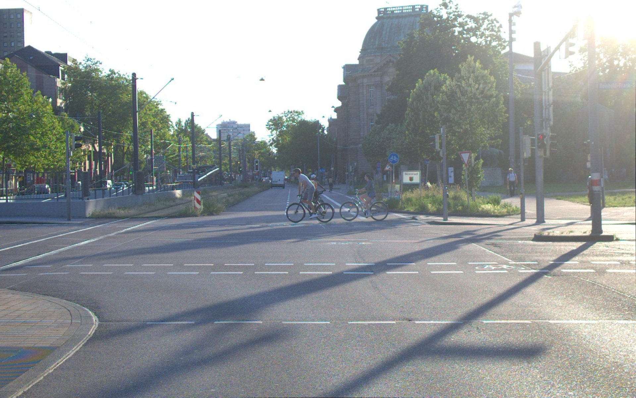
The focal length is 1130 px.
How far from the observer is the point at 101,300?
14251 mm

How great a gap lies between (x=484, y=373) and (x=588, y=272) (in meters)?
9.45

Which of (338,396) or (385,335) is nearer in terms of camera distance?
(338,396)

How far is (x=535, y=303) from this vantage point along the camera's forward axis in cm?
1382

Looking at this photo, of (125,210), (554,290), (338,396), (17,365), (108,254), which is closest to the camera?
(338,396)

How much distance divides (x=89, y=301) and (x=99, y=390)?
6020 mm

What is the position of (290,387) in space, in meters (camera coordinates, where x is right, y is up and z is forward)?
(-0.19, -1.40, 8.28)

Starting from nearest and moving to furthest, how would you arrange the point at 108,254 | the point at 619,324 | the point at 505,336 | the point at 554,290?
the point at 505,336 → the point at 619,324 → the point at 554,290 → the point at 108,254

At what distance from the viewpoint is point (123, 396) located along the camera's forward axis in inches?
315

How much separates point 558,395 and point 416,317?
4439 millimetres

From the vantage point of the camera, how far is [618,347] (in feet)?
33.9

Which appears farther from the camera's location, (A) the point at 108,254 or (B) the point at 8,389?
(A) the point at 108,254

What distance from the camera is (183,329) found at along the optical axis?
11.5 m

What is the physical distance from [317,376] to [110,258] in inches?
527

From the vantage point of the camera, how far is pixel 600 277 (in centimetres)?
1717

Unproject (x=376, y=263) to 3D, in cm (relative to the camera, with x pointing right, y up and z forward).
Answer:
(108, -121, 2017)

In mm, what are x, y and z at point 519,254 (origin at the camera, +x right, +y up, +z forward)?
(4015, -1165, 22368)

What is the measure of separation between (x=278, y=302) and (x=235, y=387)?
559 centimetres

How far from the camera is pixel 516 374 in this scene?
29.4 ft

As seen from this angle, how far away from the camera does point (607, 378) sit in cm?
878

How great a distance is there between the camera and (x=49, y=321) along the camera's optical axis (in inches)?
474

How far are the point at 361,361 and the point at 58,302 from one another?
5.57 metres

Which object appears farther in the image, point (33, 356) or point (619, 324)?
point (619, 324)
